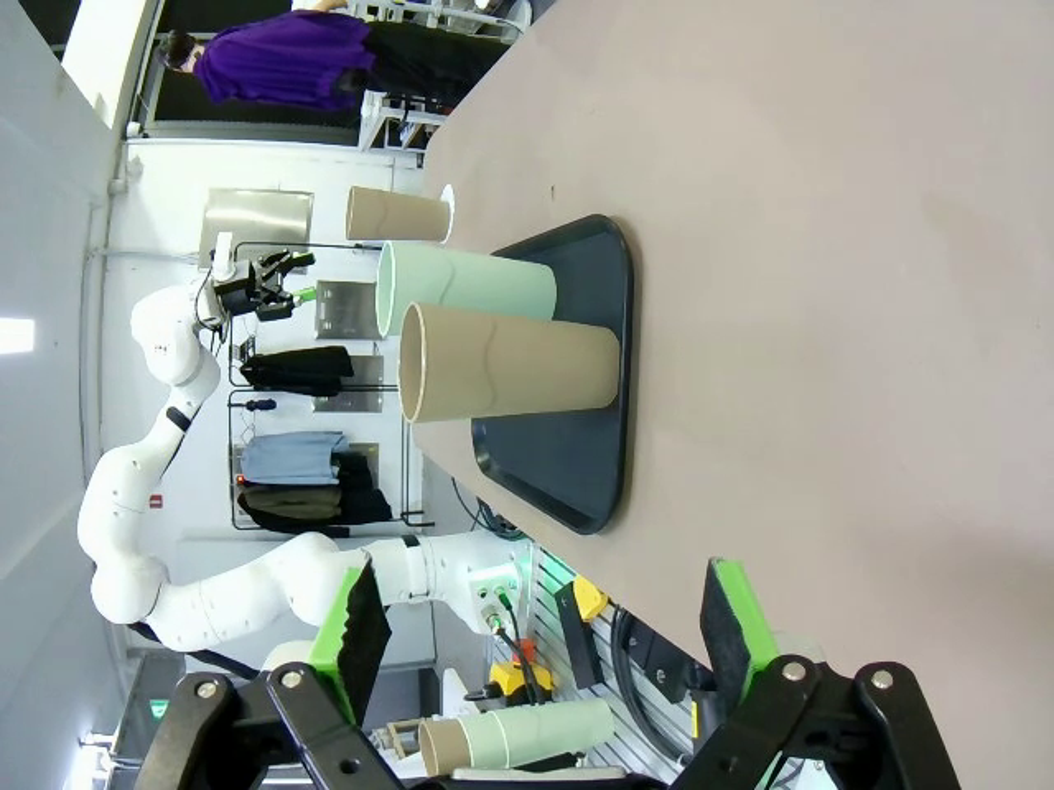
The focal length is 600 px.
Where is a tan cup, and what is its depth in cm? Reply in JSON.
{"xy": [513, 367], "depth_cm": 40.8}
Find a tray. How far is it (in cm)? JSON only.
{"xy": [577, 469], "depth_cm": 51.8}
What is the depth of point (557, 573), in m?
0.87
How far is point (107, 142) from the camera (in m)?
3.14
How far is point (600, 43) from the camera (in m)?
0.47
